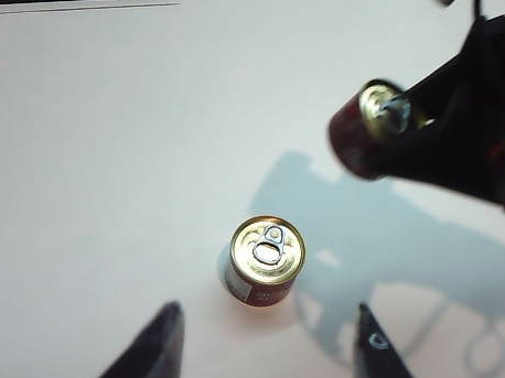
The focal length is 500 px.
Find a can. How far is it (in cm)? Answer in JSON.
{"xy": [267, 247], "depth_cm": 35.5}
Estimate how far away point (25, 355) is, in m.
0.307
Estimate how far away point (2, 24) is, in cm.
49.1
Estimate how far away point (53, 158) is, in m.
0.405
